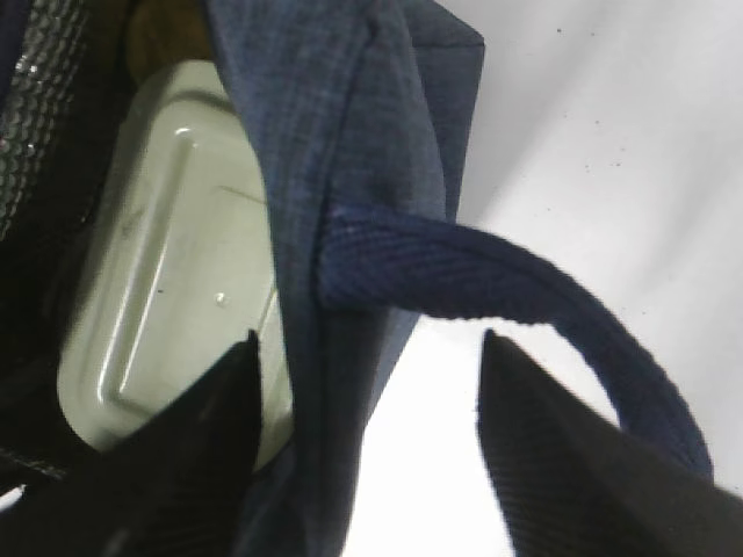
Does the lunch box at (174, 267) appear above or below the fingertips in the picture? above
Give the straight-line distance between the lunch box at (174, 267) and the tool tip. 9.8 cm
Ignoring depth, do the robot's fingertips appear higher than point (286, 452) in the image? yes
